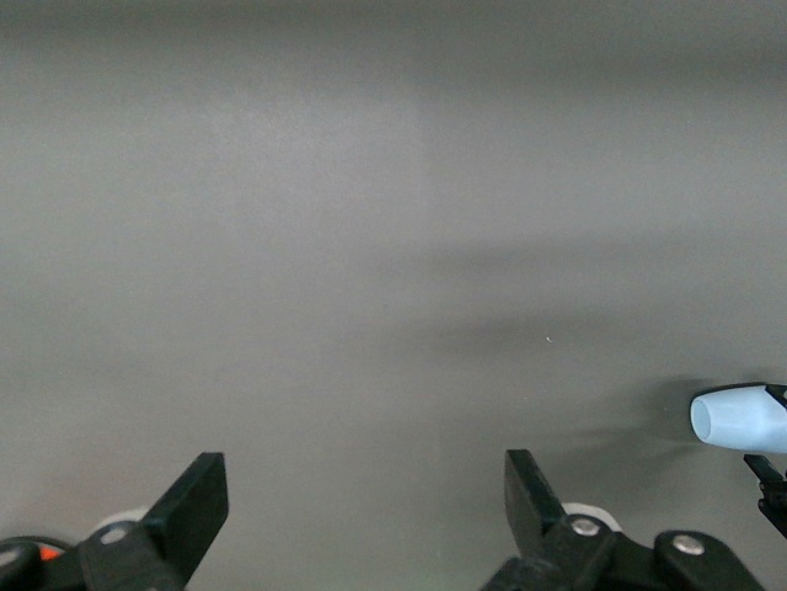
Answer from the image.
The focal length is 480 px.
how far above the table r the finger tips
14.7 inches
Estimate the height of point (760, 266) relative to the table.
0.0 inches
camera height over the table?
20.3 inches
